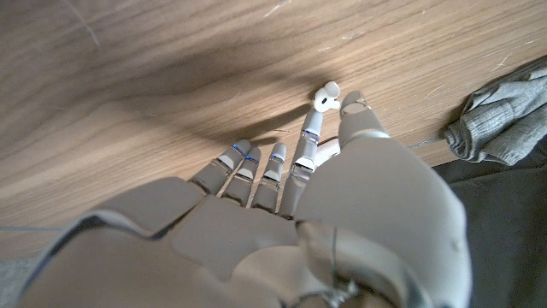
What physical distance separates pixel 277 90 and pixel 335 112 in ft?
0.221

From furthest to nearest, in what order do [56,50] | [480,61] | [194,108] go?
[480,61], [194,108], [56,50]

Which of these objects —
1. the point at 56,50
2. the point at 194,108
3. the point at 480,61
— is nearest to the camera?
the point at 56,50

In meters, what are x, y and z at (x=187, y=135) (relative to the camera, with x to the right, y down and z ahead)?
(-0.078, -0.020, 0.165)

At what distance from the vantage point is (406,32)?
0.130 meters

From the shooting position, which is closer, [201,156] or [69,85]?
[69,85]

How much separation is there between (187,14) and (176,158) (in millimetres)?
128

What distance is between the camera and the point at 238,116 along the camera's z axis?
0.528ft

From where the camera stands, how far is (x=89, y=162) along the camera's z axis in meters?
0.166

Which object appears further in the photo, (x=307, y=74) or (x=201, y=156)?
(x=201, y=156)

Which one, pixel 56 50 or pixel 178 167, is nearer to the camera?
pixel 56 50

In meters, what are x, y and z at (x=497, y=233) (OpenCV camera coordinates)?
(0.598, 0.181, 0.514)

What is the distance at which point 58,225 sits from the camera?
26.5 cm

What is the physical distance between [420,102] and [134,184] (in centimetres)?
32.7

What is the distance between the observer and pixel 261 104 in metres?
0.156

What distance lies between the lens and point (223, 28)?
10.3 centimetres

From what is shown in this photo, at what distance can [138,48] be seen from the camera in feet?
0.336

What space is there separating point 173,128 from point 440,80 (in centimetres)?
24.6

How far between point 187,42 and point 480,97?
1.004ft

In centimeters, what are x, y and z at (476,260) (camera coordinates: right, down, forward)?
(53.7, 24.8, 51.0)

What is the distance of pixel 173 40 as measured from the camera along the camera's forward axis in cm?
10.3

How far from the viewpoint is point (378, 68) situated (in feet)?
0.495

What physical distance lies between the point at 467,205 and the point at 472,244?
0.316 feet
